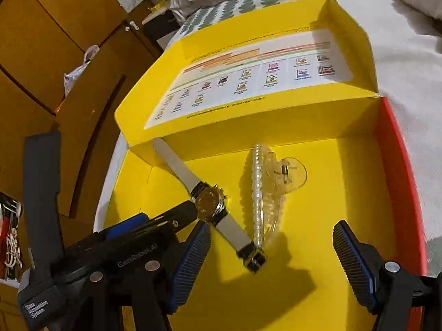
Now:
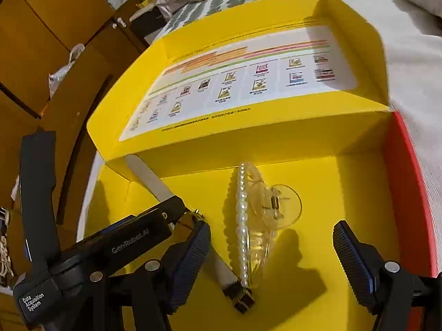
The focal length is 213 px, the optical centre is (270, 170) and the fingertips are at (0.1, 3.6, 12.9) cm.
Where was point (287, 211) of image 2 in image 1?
[295, 177]
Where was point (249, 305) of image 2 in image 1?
[261, 263]
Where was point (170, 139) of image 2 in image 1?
[194, 124]
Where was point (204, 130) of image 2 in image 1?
[224, 116]
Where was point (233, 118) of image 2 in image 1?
[249, 105]
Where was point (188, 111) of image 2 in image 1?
[210, 101]
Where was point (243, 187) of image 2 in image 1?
[258, 161]
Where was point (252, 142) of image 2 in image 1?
[266, 125]
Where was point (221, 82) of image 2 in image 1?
[238, 78]
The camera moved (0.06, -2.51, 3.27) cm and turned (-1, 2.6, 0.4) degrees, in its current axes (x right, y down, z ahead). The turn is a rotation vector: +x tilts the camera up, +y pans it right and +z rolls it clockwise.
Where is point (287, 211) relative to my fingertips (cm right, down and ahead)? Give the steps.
Same point in image 1: (295, 177)
Lens distortion: small
Corrected for the turn = (295, 177) rotated by (1, -2.6, -0.4) degrees = (285, 173)
Parallax in y = 173 - 211 = -38 px
Pixels from centre = 173 - 170 = 3 px
Depth = (focal length * move down - pixels from centre * move ahead) / parallax = (213 * (-2.51) - 3 * 3.27) / (-38) = (-534.63 - 9.81) / (-38) = -544.44 / (-38) = 14.3 cm
Right of the camera = (x - centre x) * depth / focal length = (287 - 270) * 14.3 / 213 = 1.1 cm
Down from the camera = (y - centre y) * depth / focal length = (211 - 170) * 14.3 / 213 = 2.8 cm
Offset = (right, down, depth) - fingertips = (1.1, 2.8, 14.3) - (0.1, 3.6, 12.9) = (1.0, -0.8, 1.4) cm
Would the fingertips close on that exact spot? no
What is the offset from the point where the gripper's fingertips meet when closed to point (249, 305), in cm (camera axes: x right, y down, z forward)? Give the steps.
Same point in image 1: (261, 263)
Lens distortion: too large to triangulate
Estimated depth ~ 13.9 cm
Right of the camera ~ -1.6 cm
Down from the camera ~ 10.4 cm
Offset = (right, down, depth) - fingertips = (-1.6, 10.4, 13.9) - (0.1, 3.6, 12.9) = (-1.7, 6.8, 1.0) cm
Would the fingertips close on that exact spot? no
